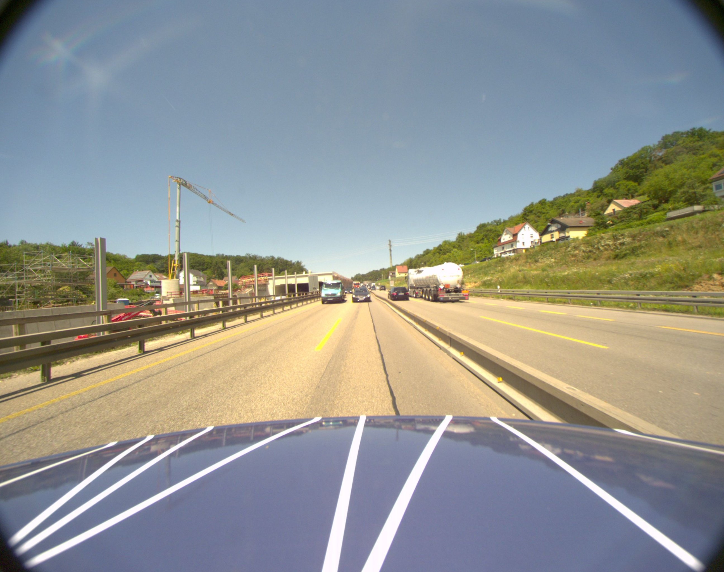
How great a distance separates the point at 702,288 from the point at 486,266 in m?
50.8

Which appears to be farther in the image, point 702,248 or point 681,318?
point 702,248

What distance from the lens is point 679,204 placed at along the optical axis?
47917 millimetres

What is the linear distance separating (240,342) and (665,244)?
44312 millimetres

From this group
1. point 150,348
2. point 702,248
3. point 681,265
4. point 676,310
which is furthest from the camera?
point 702,248

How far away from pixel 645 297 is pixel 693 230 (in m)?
26.9

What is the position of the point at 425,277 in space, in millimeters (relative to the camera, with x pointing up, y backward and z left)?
(1154, -25507, -6193)

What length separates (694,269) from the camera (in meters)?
14.3

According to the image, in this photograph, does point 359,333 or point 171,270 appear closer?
point 359,333

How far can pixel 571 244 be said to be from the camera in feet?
137

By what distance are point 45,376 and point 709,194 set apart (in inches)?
3290

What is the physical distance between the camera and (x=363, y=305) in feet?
69.8

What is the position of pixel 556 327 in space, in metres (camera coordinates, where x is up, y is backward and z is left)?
(-1.36, -9.07, -6.90)

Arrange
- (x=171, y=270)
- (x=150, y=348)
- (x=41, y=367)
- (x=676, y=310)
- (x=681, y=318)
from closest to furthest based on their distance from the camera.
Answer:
(x=41, y=367) < (x=150, y=348) < (x=681, y=318) < (x=676, y=310) < (x=171, y=270)

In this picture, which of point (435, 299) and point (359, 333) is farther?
point (435, 299)

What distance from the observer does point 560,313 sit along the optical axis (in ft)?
42.0

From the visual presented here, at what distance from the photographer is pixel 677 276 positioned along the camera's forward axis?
14366mm

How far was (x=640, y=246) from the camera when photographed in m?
31.4

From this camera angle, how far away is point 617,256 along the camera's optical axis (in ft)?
108

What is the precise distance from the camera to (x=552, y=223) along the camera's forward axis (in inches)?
2915

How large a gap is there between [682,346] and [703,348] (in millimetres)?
358

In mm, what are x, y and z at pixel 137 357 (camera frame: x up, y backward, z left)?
(-1793, -6646, 5912)

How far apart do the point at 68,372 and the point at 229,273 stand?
1555cm
